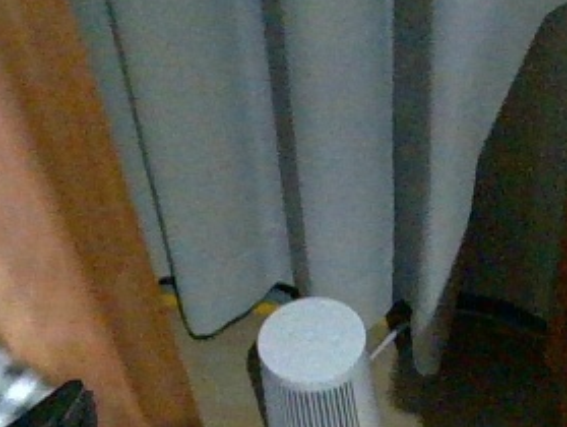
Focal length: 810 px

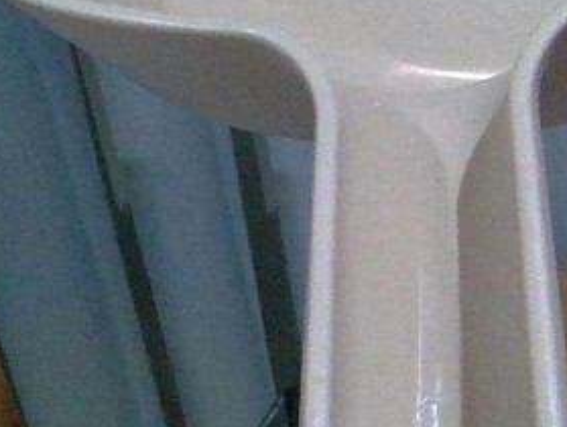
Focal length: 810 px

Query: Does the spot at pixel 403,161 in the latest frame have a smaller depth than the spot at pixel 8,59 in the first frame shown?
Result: yes
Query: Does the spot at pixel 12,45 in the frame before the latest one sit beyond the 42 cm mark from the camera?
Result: no
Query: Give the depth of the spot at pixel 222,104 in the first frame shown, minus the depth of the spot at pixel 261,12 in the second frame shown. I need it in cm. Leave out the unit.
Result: 63.0
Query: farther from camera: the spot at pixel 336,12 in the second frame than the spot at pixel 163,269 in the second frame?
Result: no
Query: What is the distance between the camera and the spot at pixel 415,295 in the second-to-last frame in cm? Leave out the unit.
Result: 90.4
